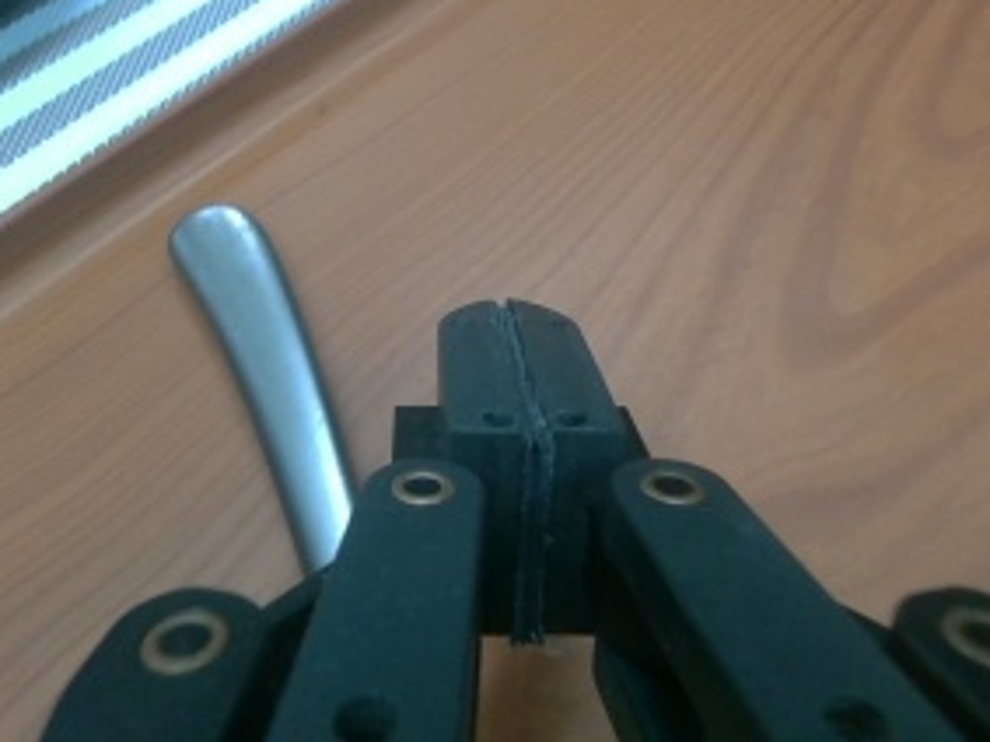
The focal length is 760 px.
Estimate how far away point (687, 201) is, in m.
0.15
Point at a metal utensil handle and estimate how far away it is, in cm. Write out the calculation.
Location: (260, 348)
Edge pixels: (245, 395), (316, 365)
Span in pixels = √((316 - 245)² + (395 - 365)²) = 77 px
True span ≈ 1.3 cm
Distance = focal length · true span / span in pixels = 760 · 1.3 / 77 = 12.8 cm
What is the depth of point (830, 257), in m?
0.14
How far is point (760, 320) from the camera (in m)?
0.14
